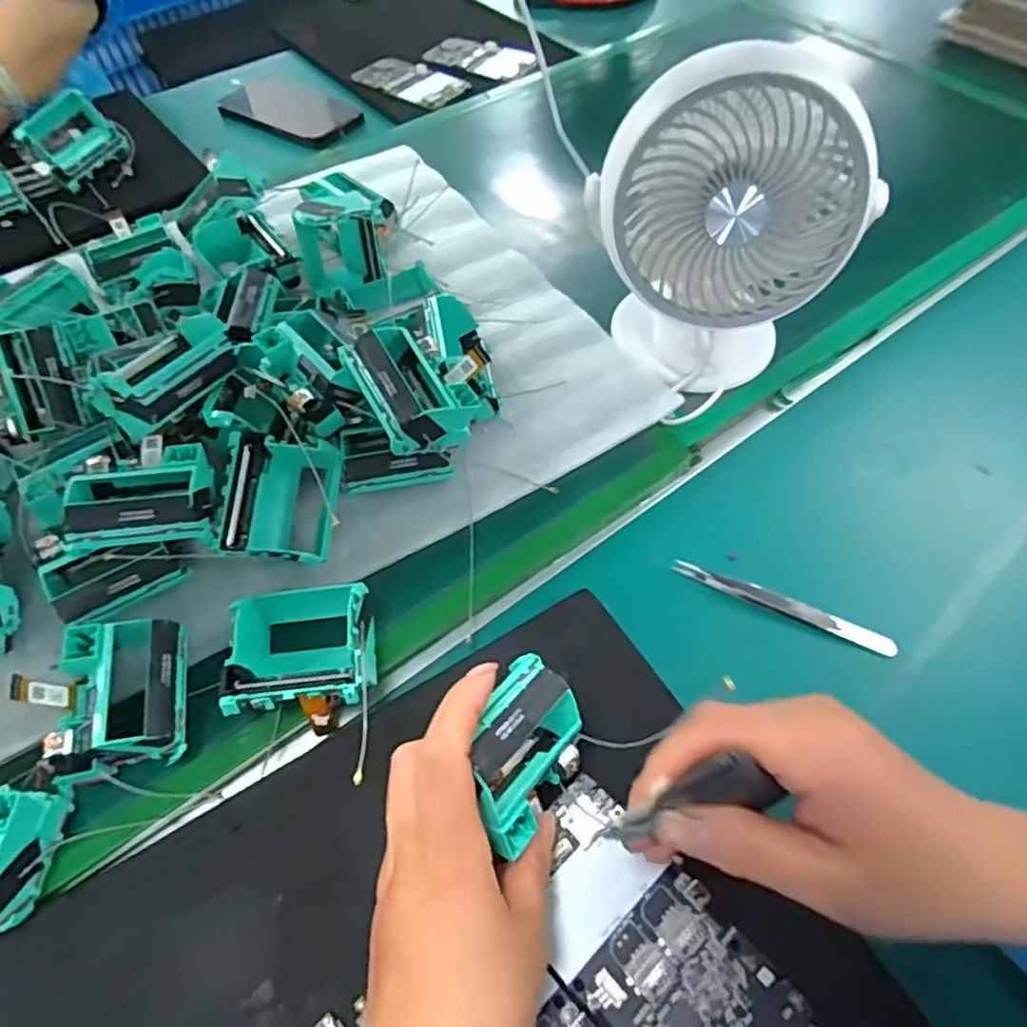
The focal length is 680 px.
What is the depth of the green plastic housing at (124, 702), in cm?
34.2
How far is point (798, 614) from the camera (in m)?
0.391
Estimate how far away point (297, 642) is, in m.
0.330
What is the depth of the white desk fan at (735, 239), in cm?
40.9
